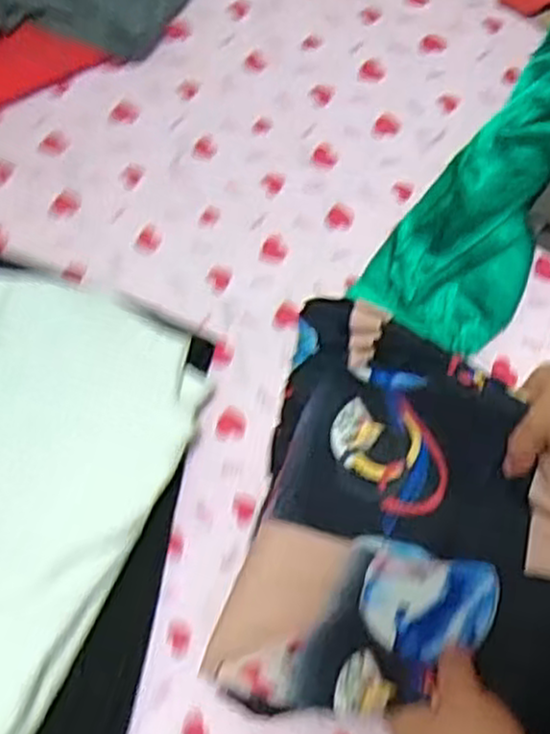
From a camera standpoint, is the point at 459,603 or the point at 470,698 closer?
the point at 470,698

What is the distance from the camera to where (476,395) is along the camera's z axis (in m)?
0.521

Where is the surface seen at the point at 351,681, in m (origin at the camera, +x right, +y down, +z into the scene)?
(0.044, 0.180, 0.443)

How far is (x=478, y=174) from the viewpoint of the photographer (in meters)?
0.636

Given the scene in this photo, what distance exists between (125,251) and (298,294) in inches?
5.70

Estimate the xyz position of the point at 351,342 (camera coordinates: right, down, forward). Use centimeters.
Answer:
(5.8, -1.9, 58.1)

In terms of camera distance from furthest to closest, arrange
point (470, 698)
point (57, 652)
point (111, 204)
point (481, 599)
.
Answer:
point (111, 204), point (57, 652), point (481, 599), point (470, 698)

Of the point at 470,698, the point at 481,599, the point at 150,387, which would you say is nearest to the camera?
the point at 470,698

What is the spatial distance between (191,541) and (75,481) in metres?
0.094

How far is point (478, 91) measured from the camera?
26.53 inches

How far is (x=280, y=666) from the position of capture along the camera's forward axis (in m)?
0.465

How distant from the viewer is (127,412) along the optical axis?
0.572 metres

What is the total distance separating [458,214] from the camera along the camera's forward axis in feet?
2.048

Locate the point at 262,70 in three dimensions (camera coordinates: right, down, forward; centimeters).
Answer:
(-1.1, -26.7, 68.8)

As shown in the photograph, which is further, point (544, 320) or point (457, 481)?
point (544, 320)

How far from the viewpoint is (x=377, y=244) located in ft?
2.087

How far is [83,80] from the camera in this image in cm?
69.5

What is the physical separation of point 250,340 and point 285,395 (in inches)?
2.20

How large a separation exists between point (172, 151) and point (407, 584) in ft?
1.332

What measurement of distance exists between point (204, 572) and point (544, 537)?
0.239 meters

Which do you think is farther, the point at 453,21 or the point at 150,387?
the point at 453,21

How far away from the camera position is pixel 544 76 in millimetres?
622

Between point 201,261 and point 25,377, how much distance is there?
0.165m
